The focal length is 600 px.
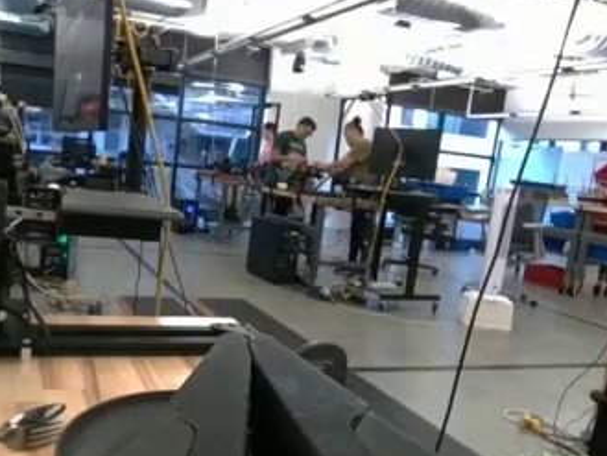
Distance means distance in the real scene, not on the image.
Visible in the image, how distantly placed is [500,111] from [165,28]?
10.632ft

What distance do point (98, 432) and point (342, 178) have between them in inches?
179.22

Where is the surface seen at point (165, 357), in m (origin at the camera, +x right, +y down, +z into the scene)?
(-0.185, 0.171, 0.769)

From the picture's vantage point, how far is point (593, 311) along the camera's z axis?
5.76 meters

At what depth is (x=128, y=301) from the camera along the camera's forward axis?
3687 mm

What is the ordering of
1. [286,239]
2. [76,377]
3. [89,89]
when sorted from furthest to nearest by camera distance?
[286,239]
[89,89]
[76,377]

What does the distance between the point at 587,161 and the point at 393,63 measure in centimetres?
192.9

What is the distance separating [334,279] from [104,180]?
151.25 inches

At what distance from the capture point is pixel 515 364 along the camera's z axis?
4000 mm

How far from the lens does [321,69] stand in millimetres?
5920

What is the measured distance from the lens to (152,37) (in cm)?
538.5

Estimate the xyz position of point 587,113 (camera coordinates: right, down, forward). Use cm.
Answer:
(251.8, -103.0, 599.9)

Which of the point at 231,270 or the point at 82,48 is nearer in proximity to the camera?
the point at 82,48

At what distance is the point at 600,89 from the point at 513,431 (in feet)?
13.38

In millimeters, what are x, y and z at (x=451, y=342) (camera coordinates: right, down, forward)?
(974, 783, 4279)

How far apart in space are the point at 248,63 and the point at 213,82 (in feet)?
1.24

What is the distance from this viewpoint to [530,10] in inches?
214.80

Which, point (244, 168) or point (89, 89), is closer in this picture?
point (89, 89)

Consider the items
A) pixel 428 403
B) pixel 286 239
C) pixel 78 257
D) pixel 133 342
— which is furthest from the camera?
pixel 286 239

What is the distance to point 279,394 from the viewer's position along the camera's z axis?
3.23 inches

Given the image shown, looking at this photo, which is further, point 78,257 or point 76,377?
point 78,257

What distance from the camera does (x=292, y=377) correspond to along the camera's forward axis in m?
0.09

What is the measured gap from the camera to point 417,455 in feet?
0.22
